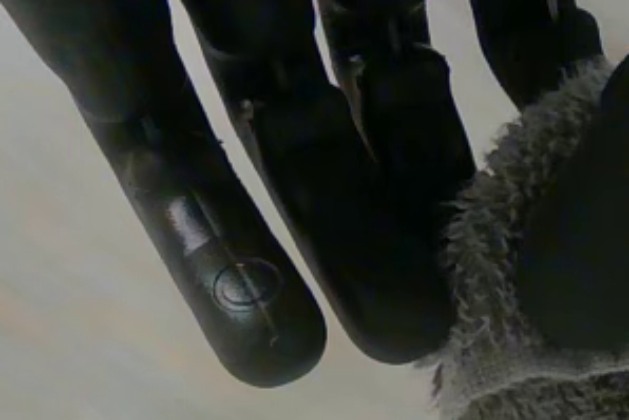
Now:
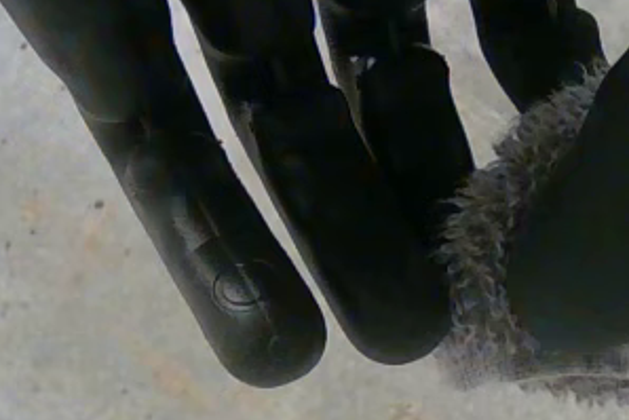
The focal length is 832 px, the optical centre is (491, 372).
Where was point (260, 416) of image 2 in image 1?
[16, 279]
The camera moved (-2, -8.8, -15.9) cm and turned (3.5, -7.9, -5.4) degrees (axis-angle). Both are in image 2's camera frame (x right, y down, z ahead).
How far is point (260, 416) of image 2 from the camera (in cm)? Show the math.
In image 1: (16, 279)
Lens distortion: small
With the camera's turn undone = (16, 279) rotated by (-3.5, 7.9, 5.4) degrees = (168, 298)
Shift in y = 298 - 416 = -118 px
Pixels from centre = 298 - 372 = -74 px
Depth = (focal length * move down - pixels from centre * move ahead) / shift = (832 * (-8.8) - (-74) * (-15.9)) / (-118) = (-7321.6 - 1176.6) / (-118) = -8498.2 / (-118) = 72.0 cm
